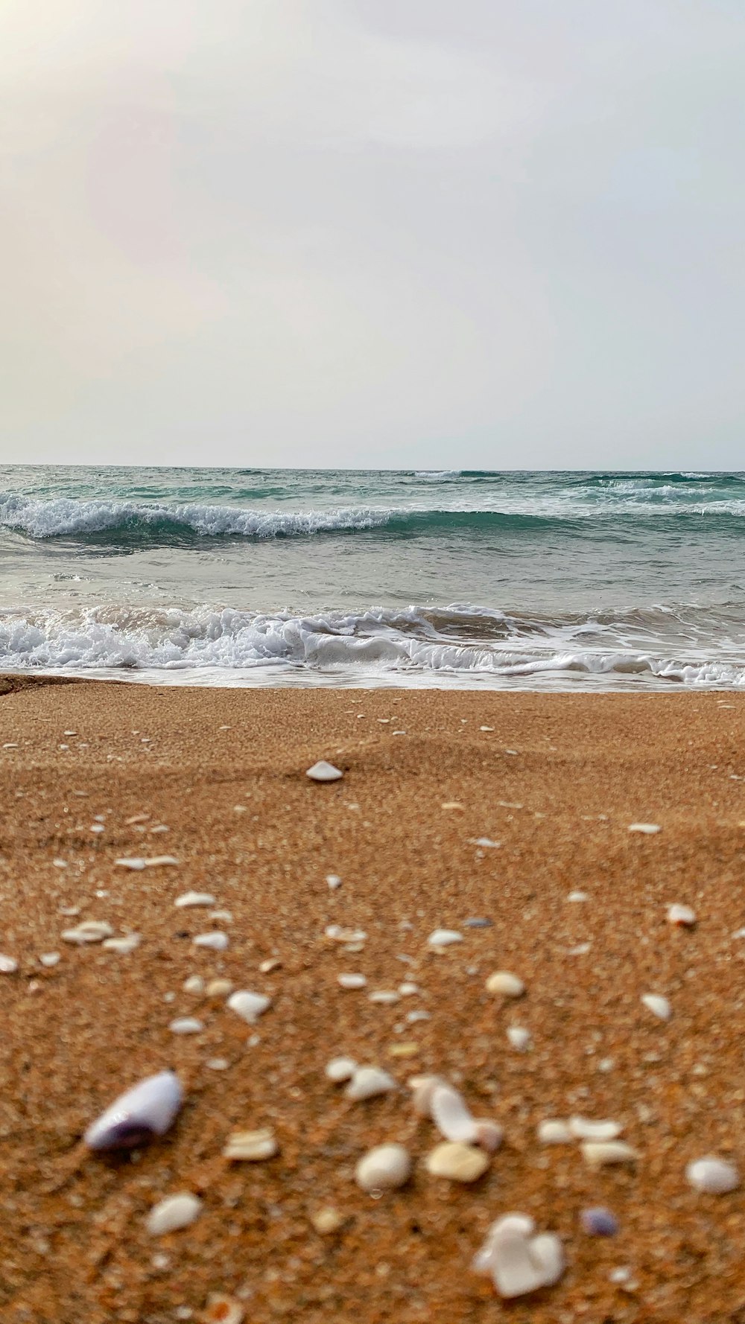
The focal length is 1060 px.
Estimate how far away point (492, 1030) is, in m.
0.30
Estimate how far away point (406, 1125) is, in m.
0.26
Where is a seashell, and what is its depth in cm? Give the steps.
Location: (138, 1114)
Edges: (89, 1148), (180, 1083)
Size in the image = sqrt((180 - 89)**2 + (1148 - 1083)**2) = 112 px
Physical size ~ 2.8 cm
Depth = focal length * physical size / size in the image = 1060 * 2.8 / 112 = 26.5 cm
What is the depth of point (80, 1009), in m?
0.31
